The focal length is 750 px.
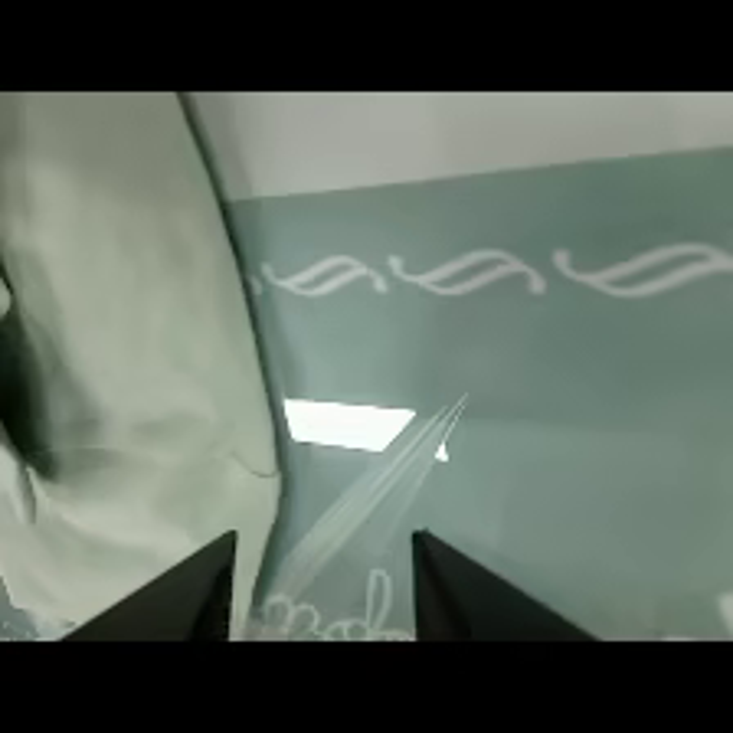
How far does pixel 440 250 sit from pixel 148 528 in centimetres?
17.0

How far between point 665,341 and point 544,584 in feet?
0.230

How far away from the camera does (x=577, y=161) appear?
0.124 m

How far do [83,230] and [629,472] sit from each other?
150mm

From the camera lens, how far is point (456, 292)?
15.1 cm

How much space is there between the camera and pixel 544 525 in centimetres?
16.7

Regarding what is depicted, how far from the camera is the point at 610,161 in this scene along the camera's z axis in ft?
0.403

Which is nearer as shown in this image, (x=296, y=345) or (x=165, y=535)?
(x=296, y=345)

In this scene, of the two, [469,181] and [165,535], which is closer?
[469,181]

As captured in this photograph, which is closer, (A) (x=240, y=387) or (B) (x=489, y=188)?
(B) (x=489, y=188)

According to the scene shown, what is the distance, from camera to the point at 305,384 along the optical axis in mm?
189

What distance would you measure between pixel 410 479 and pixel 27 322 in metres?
0.140

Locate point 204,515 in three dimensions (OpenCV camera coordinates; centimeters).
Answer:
(-3.8, 3.6, 25.1)

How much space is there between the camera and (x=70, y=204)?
20.1cm

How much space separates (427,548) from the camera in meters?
0.182

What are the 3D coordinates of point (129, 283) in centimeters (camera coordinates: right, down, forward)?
(-5.2, -3.4, 20.6)

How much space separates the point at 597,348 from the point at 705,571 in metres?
0.050

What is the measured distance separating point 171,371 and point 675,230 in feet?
0.456

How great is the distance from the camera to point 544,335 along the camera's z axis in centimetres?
14.3

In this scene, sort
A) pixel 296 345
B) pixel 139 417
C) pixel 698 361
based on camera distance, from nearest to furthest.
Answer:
1. pixel 698 361
2. pixel 296 345
3. pixel 139 417

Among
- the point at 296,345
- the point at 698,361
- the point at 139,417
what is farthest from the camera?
the point at 139,417

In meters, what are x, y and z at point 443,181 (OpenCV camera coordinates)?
(0.024, -0.043, 0.142)

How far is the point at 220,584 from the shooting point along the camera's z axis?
171mm
